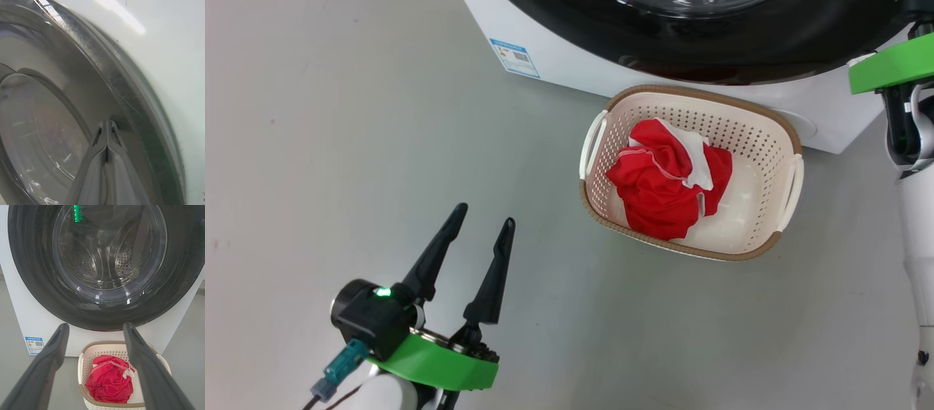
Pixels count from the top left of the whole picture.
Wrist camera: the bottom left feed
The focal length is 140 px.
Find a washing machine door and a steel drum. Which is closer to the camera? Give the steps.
Washing machine door: pixel (33, 276), depth ~ 36.4 cm
Steel drum: pixel (109, 259), depth ~ 40.3 cm
Comparison: 36.4 < 40.3
Answer: washing machine door
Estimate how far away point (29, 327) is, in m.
0.51
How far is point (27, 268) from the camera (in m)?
0.35
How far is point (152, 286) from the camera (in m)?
0.39
